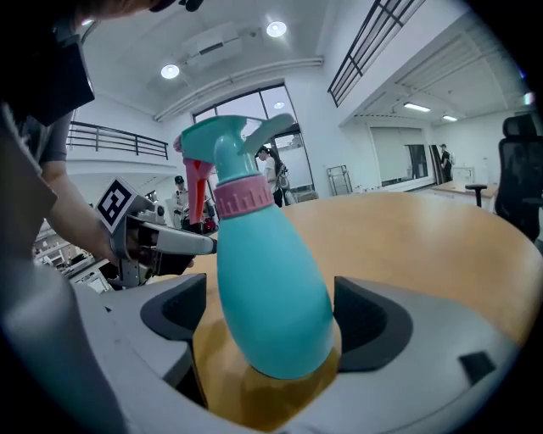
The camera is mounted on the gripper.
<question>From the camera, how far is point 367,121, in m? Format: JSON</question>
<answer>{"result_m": 2.919}</answer>
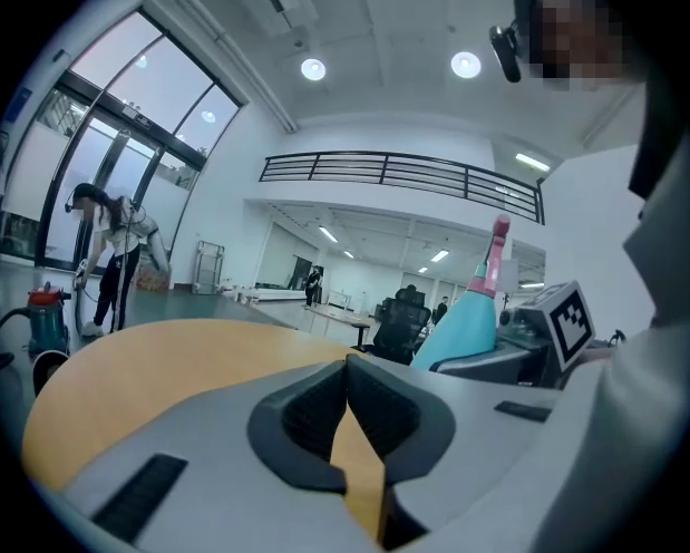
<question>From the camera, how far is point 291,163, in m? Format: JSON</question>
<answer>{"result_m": 3.280}</answer>
